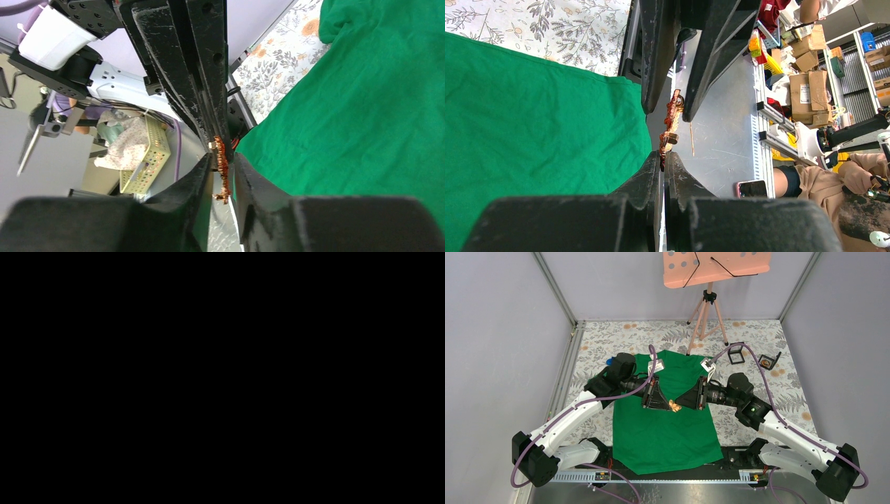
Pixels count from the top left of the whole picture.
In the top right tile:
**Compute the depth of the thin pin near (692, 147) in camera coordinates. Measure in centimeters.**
52cm

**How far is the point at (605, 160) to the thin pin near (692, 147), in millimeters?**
216mm

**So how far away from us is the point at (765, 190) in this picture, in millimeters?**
650mm

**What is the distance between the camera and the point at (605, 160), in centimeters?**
37cm

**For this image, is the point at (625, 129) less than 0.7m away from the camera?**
Yes

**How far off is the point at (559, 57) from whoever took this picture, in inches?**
14in

